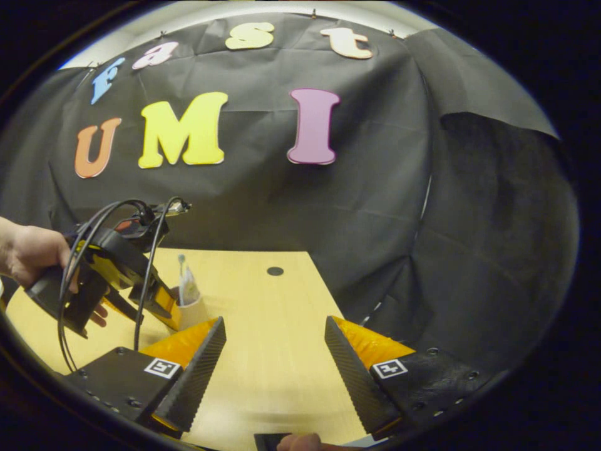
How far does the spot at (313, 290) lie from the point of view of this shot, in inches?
19.7 in
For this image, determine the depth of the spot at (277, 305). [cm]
42.6 cm
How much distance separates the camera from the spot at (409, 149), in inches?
25.1 in
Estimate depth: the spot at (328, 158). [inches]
24.6 in
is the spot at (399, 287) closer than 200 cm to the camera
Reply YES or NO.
YES
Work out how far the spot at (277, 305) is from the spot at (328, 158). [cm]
51.9 cm
